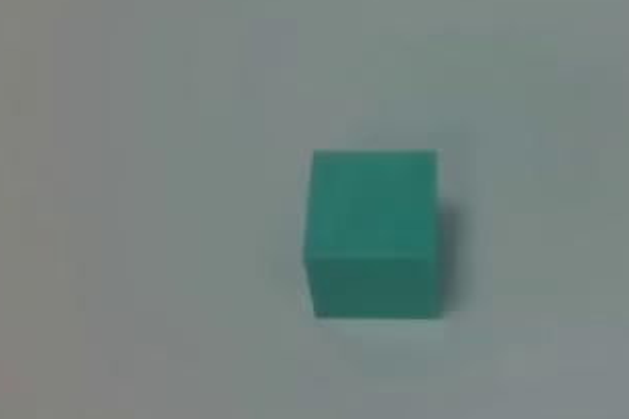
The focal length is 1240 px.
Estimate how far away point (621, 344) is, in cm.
39.0
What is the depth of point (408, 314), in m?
0.39
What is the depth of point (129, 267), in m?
0.41
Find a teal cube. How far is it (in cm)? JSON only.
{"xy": [371, 222], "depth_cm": 38.0}
